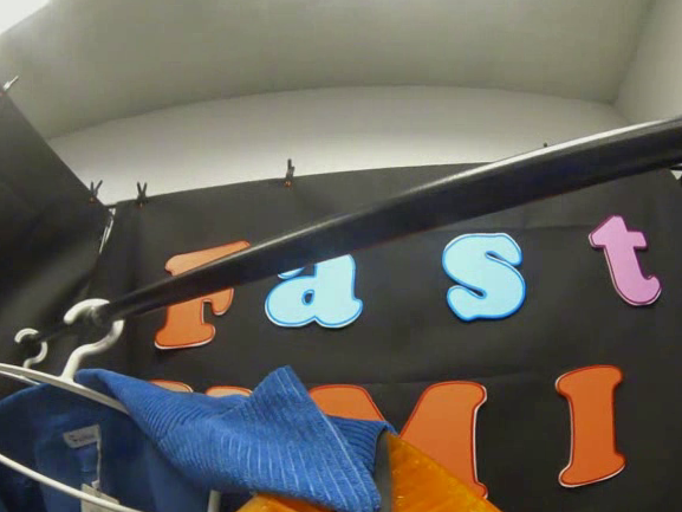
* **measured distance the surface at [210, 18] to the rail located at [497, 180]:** 91.8 inches
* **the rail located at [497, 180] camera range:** 4.9 inches
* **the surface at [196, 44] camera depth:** 73.3 inches
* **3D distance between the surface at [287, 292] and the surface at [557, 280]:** 25.0 inches
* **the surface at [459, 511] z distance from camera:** 3.1 inches
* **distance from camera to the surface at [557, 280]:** 30.3 inches
